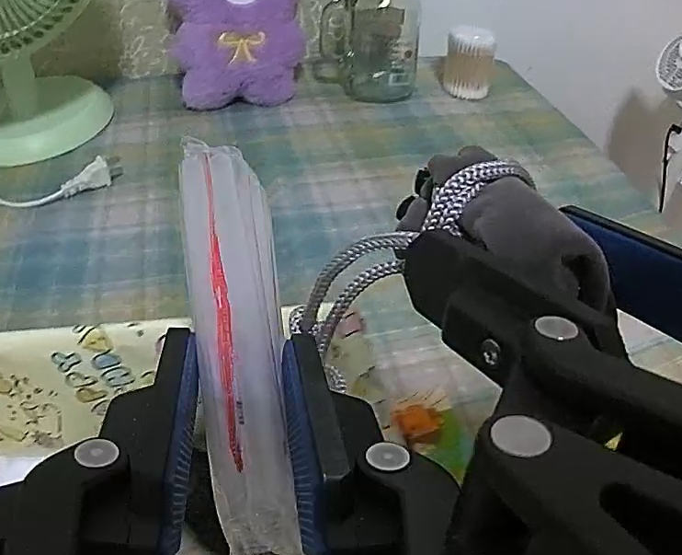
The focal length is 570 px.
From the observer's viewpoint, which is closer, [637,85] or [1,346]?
[1,346]

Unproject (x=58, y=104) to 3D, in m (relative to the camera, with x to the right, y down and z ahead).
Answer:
(-0.282, -0.171, 0.499)

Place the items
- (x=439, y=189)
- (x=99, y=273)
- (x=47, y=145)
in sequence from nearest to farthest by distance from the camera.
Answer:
1. (x=439, y=189)
2. (x=99, y=273)
3. (x=47, y=145)

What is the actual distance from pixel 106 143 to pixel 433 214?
0.451m

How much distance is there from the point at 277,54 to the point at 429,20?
23.6cm

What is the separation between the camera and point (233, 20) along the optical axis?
19.45 inches

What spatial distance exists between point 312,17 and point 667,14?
1.942ft

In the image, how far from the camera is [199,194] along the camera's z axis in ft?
0.437

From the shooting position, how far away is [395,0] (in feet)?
1.662

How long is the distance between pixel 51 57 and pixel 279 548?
2.055ft

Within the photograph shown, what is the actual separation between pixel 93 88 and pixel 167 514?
22.20 inches

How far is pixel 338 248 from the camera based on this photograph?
0.403m

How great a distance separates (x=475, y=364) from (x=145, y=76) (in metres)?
0.611

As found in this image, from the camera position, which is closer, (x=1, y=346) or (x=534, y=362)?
(x=534, y=362)

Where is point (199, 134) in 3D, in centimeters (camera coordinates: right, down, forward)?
(-13.1, -13.3, 50.8)

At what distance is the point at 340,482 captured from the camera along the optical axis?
76 mm

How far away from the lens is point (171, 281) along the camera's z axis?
36.8cm

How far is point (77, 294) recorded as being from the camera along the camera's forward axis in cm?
34.9

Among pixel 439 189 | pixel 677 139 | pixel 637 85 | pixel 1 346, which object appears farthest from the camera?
pixel 637 85

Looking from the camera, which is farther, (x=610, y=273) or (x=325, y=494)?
(x=610, y=273)

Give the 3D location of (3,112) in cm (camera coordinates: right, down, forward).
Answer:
(-34.0, -16.2, 48.3)

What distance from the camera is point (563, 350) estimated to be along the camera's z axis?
0.077 meters

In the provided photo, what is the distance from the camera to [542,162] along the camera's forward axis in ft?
1.667
